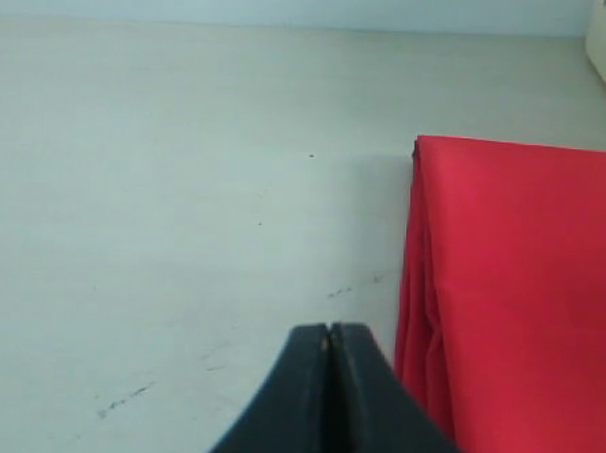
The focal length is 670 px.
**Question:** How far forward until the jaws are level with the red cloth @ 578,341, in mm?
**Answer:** Close to 178 millimetres.

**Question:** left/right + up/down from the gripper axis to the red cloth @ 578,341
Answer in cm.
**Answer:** The gripper should go 12.1 centimetres right and 10.8 centimetres down.

